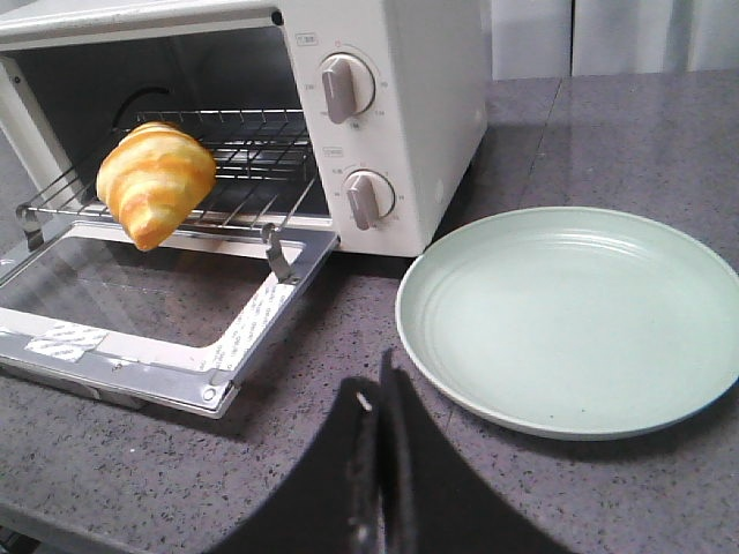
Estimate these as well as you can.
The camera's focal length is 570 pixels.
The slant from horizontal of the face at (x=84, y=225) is 12°.
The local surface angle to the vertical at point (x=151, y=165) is 62°.
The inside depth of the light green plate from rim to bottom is 0.024 m.
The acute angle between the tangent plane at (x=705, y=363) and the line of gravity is 54°.
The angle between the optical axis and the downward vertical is 53°.
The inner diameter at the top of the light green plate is 0.189 m.
